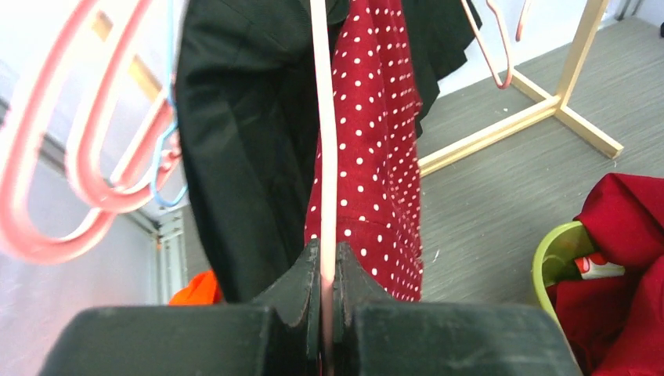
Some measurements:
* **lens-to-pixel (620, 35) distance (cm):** 73.7
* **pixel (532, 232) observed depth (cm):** 53.3
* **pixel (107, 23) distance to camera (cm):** 29.4
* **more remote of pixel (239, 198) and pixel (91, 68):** pixel (91, 68)
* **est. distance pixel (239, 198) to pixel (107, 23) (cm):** 19.7
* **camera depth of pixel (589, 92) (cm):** 66.6
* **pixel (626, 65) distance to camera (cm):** 68.4
